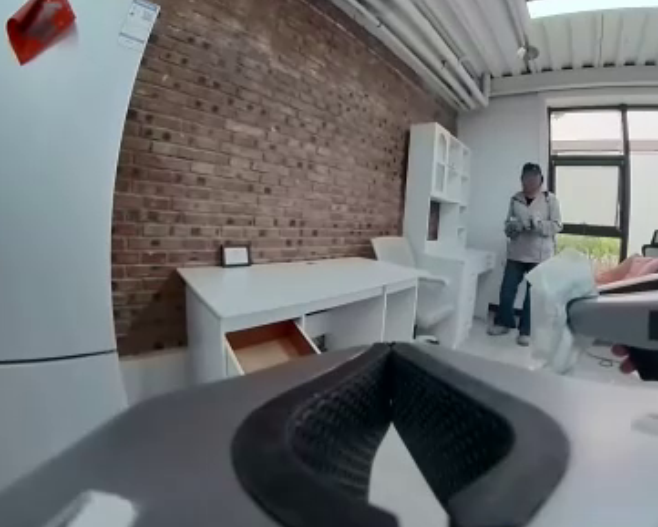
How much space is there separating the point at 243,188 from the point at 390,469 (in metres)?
1.405

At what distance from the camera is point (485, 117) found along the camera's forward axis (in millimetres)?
2746

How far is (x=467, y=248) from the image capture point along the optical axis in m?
3.044

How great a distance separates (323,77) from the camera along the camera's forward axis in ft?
5.099

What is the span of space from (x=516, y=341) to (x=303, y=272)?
2.153 meters

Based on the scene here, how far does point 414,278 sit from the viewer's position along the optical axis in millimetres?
1564

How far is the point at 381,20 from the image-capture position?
1.559 m

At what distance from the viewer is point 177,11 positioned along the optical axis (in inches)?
36.40

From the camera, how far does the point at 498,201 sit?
2.769 m

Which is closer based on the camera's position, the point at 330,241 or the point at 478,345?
the point at 330,241

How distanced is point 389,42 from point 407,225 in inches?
63.98

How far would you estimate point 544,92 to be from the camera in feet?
7.240

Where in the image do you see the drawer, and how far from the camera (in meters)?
(270,345), 1.107 meters

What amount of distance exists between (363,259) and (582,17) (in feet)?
9.309

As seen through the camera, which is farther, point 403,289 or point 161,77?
point 403,289

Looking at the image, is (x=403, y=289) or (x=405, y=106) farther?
(x=405, y=106)

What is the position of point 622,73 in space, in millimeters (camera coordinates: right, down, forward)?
(3104, -1975, 1446)

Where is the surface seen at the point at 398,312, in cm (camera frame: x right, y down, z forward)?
(40.8, 30.6, 163.8)
